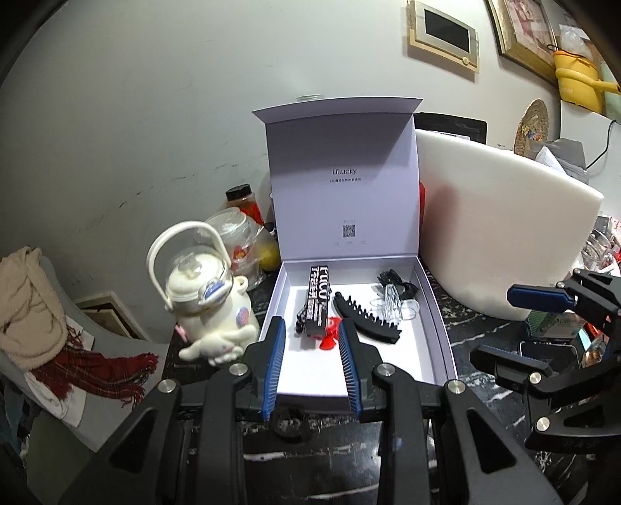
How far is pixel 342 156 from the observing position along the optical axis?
1.048 feet

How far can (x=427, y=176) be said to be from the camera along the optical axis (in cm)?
34.7

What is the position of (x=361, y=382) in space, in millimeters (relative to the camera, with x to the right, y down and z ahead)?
(18, 42, 75)

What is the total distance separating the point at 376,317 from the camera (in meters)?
0.324

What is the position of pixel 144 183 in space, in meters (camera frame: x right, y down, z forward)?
(-0.420, -0.202, 0.474)

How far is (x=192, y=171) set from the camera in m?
0.487

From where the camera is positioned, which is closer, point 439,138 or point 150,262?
point 150,262

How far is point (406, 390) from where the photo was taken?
0.214 ft

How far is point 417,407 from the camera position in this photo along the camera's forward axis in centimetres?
5.7

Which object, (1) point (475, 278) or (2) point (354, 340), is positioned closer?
(2) point (354, 340)

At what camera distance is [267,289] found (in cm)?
43.3

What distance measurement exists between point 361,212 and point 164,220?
49.9cm

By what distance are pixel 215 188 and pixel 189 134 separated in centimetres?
14.7

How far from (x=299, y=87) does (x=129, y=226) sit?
22.48 inches

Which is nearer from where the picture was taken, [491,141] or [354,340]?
[354,340]

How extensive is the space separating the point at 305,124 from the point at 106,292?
0.866 meters

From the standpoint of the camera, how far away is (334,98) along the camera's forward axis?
24.6 centimetres
